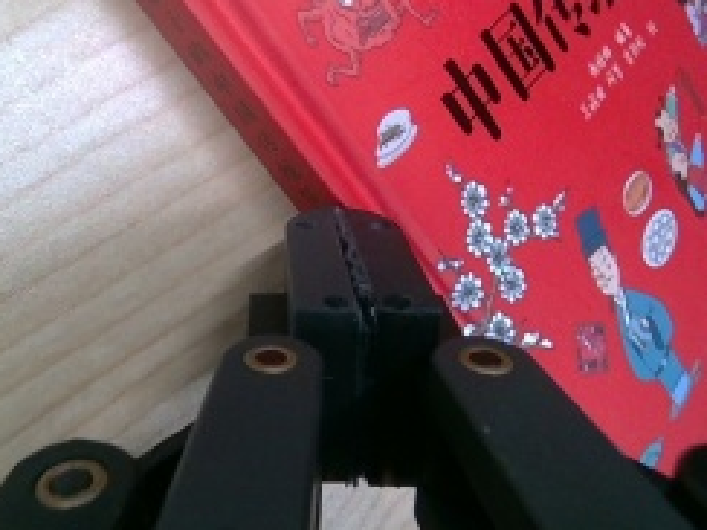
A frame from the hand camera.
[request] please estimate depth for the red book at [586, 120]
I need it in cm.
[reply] 14.3 cm.
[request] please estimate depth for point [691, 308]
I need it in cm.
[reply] 15.7 cm.
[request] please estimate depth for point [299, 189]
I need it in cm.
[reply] 10.7 cm.
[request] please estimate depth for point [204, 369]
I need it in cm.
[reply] 9.7 cm.
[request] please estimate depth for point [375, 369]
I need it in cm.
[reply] 7.6 cm.
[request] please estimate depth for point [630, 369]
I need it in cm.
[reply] 14.0 cm.
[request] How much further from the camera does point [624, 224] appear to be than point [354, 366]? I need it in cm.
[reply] By about 7.2 cm.
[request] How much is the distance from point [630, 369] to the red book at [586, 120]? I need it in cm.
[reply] Somewhere around 5.4 cm.
